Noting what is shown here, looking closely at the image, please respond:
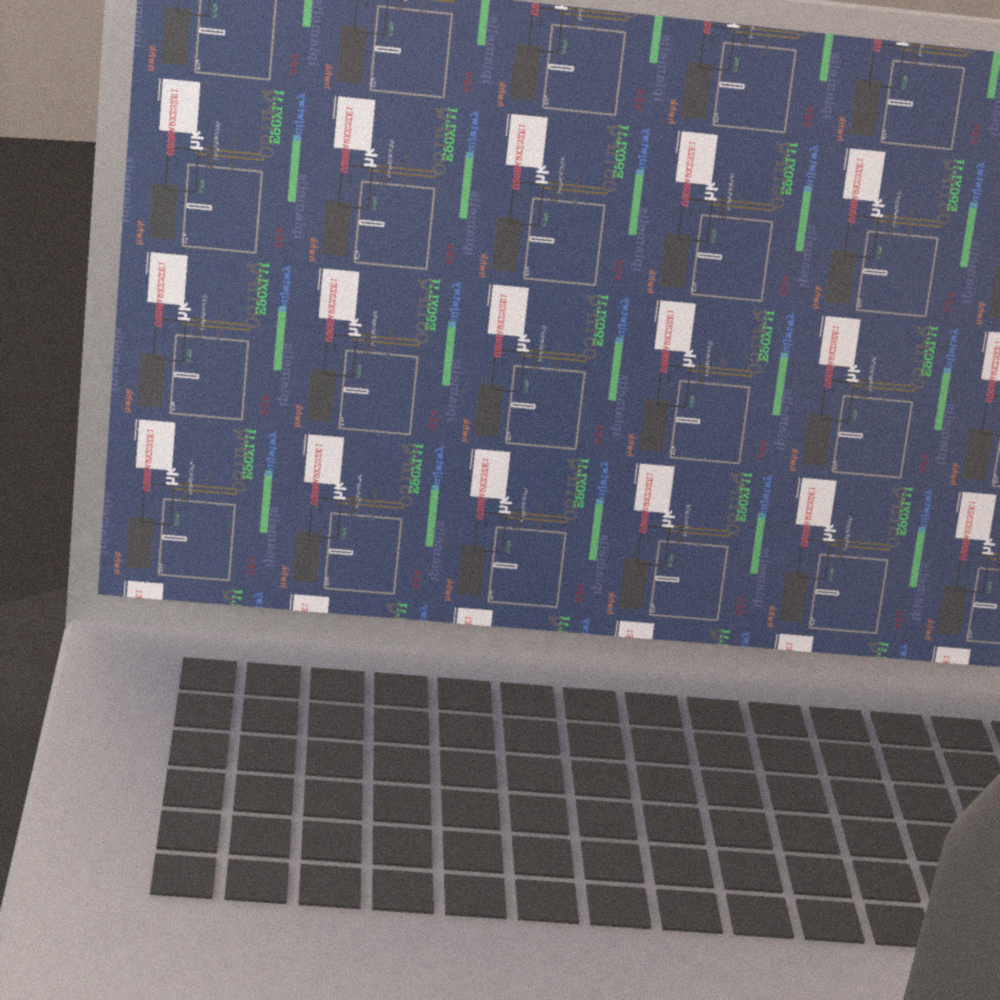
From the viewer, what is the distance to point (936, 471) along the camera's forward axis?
28.01 inches

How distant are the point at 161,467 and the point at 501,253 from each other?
0.119m

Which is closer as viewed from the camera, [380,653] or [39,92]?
[380,653]

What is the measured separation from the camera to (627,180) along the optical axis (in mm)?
682

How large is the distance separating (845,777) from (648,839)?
0.073m

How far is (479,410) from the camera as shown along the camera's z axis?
0.696 m

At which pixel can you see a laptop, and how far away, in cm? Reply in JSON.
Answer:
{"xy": [523, 504], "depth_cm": 70.5}

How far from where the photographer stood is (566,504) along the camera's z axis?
27.79 inches

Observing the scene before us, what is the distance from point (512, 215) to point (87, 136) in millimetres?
2850

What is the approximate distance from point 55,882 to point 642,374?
0.230 meters

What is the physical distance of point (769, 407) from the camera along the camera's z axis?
2.305ft

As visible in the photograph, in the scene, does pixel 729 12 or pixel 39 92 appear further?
pixel 39 92

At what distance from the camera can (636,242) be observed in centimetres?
68.7

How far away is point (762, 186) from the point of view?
2.247 ft

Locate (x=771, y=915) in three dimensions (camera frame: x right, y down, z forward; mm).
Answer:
(72, 110, 618)

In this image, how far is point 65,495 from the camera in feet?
8.221

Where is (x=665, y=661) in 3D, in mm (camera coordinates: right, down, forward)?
(51, 50, 722)

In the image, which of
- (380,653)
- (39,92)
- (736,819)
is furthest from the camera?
(39,92)
